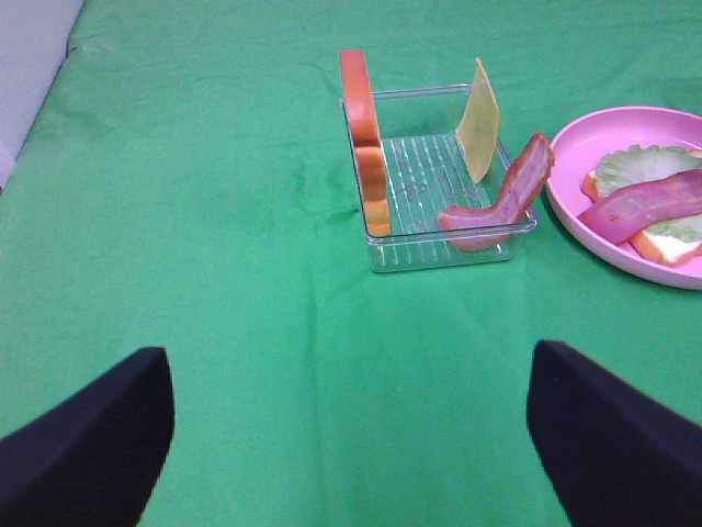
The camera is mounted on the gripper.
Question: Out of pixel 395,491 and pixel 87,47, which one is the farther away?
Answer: pixel 87,47

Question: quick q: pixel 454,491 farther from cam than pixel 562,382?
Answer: Yes.

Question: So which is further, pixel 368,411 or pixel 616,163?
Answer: pixel 616,163

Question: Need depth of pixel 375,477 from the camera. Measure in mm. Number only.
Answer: 341

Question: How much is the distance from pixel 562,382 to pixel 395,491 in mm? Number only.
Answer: 265

